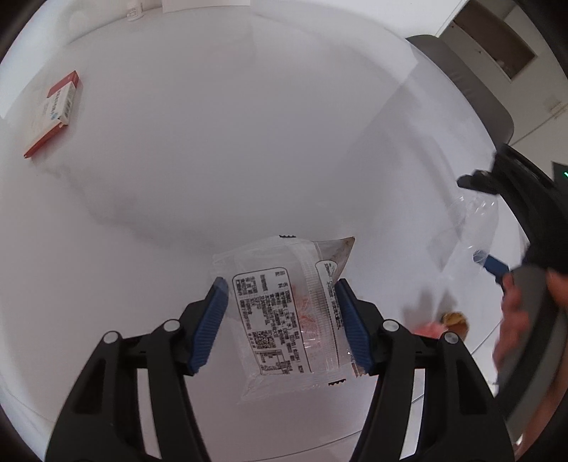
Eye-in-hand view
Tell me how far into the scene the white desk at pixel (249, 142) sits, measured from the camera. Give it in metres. 0.179 metres
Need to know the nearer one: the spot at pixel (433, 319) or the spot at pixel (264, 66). the spot at pixel (433, 319)
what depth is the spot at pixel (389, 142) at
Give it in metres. 0.216 metres
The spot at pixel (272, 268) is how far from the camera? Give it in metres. 0.103 metres
